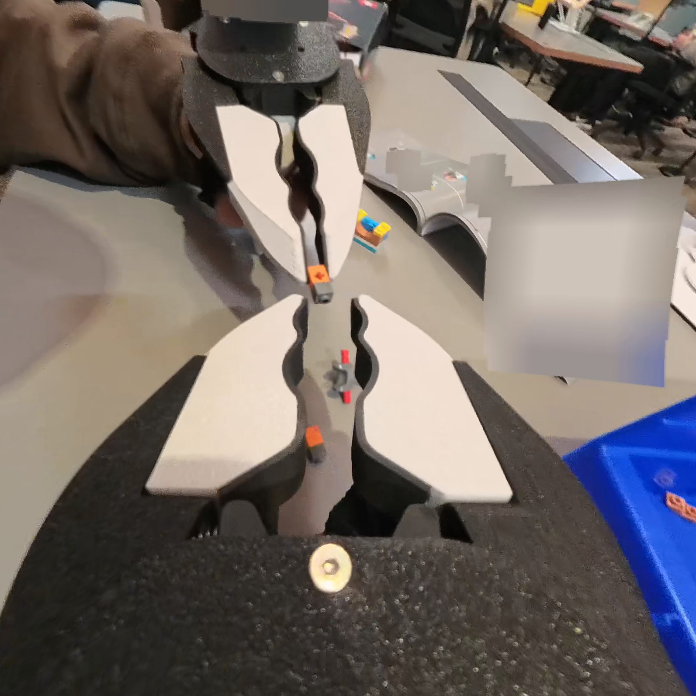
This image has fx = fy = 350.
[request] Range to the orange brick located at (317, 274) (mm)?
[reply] 157 mm
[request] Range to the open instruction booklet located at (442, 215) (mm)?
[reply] 295 mm
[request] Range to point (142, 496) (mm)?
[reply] 62 mm
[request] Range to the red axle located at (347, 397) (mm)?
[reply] 208 mm
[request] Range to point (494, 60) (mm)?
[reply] 3552 mm
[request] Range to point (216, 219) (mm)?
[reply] 273 mm
